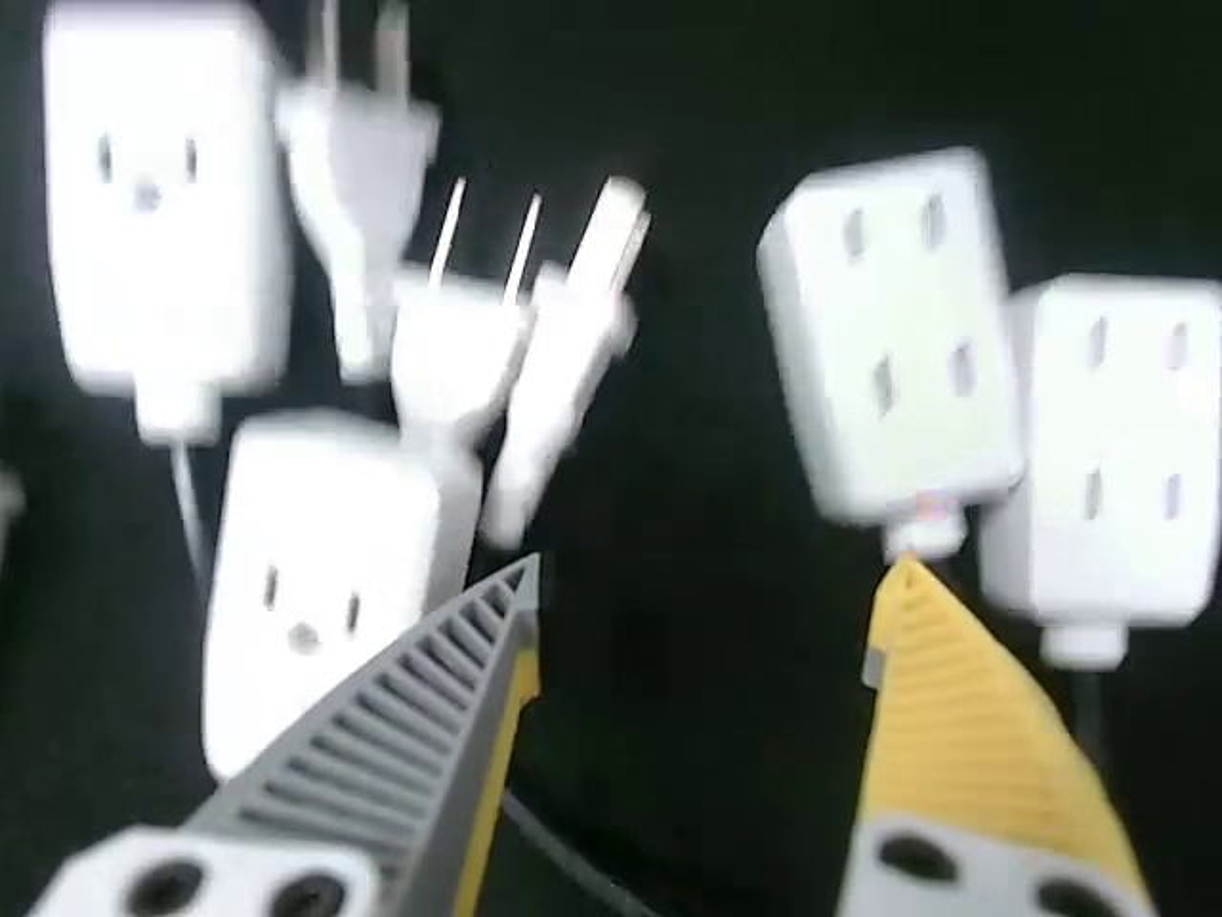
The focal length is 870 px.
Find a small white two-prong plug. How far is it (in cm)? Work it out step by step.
Location: (358, 144)
Endpoints: (294, 202), (422, 173)
Span in pixels = sqrt((422 - 294)**2 + (202 - 173)**2) = 131 px
Physical span ~ 2.1 cm
Depth = focal length * physical span / span in pixels = 870 * 2.1 / 131 = 13.9 cm
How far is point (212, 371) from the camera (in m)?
0.128
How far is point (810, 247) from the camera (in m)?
0.130
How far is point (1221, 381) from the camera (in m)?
0.131
